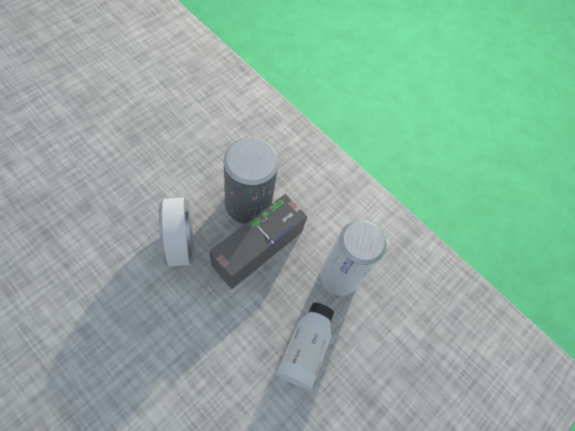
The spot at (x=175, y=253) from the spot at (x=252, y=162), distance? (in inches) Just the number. 5.5
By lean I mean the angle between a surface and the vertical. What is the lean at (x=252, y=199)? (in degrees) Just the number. 0
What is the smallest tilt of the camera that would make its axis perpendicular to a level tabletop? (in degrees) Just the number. 26
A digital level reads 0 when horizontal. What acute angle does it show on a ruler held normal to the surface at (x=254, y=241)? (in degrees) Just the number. 90
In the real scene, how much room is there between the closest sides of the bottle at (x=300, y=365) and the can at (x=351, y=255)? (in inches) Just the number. 1.1
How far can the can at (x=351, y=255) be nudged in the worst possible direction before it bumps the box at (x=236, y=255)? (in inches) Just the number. 2.1
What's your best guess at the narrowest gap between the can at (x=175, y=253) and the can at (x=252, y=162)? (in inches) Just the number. 1.9
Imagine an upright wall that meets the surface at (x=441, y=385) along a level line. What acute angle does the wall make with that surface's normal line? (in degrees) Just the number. 0
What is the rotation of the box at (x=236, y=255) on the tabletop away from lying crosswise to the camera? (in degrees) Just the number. 42
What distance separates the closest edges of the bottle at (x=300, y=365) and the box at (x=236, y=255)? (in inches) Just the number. 3.3
